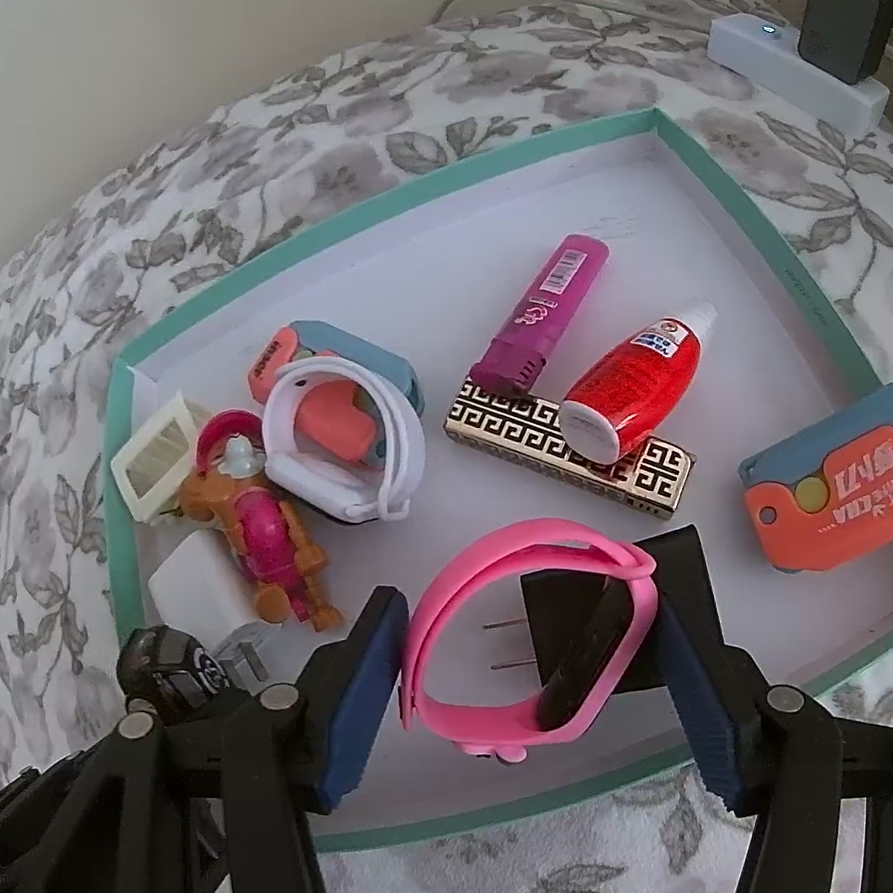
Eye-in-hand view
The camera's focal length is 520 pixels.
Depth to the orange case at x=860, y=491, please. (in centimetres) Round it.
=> Its depth is about 12 centimetres.
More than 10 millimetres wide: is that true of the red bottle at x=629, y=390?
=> Yes.
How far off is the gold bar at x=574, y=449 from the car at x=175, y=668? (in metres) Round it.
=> I'd say 0.14 metres.
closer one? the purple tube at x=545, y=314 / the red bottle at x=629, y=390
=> The red bottle is nearer.
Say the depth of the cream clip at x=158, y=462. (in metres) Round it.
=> Around 0.18 metres.
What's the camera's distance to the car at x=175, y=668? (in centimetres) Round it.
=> Maybe 12 centimetres.
